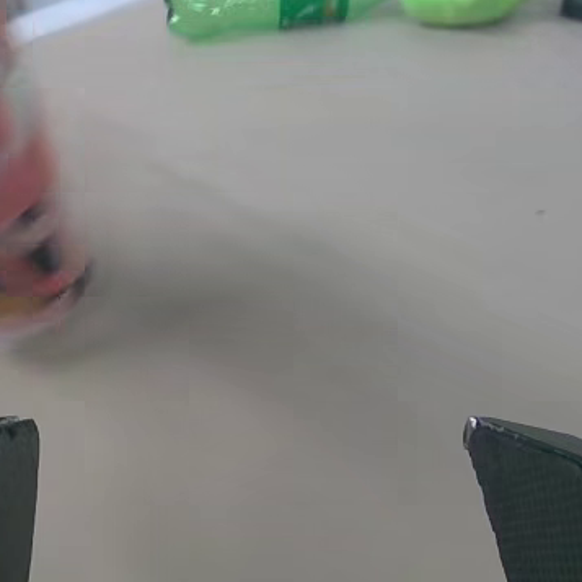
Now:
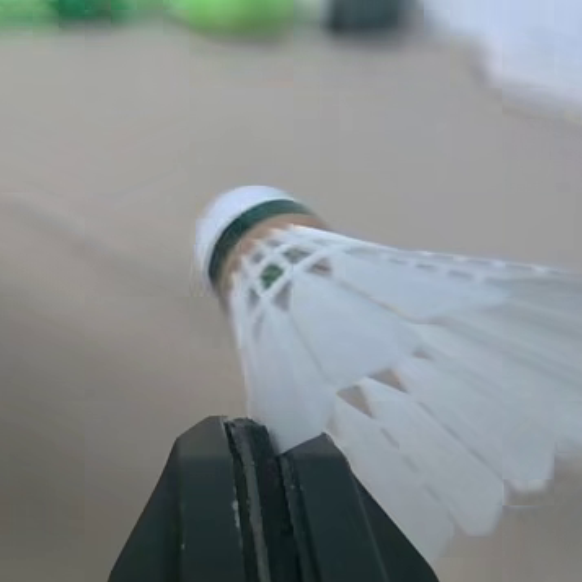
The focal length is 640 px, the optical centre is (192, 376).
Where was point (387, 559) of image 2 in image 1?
on the gripper
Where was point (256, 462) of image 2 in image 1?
on the gripper
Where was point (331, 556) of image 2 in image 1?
on the gripper
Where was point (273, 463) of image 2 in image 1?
on the gripper
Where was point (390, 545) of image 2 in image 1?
on the gripper
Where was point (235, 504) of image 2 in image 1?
on the gripper
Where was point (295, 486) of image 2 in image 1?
on the gripper
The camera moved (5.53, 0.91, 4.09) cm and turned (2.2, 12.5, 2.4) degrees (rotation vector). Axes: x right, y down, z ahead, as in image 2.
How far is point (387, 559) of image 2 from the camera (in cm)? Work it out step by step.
In image 1: it moves with the camera, so can't triangulate
Depth by eye ~ 6.3 cm
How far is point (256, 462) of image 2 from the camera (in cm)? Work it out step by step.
In image 1: it moves with the camera, so can't triangulate
Depth by eye ~ 7.4 cm
